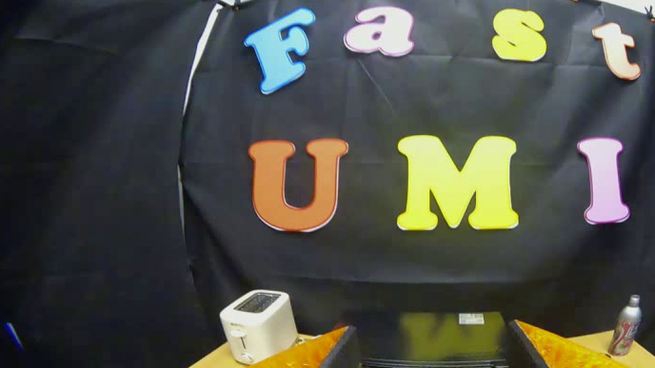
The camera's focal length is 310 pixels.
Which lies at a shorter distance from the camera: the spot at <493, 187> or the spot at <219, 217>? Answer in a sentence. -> It looks like the spot at <493, 187> is nearer.
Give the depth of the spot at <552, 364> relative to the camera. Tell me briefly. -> About 2.7 inches.
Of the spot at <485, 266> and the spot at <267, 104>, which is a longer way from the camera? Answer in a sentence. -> The spot at <267, 104> is further.
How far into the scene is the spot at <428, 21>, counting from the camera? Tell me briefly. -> Somewhere near 31.0 inches.
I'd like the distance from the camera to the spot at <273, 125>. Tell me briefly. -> Maybe 34.8 inches.
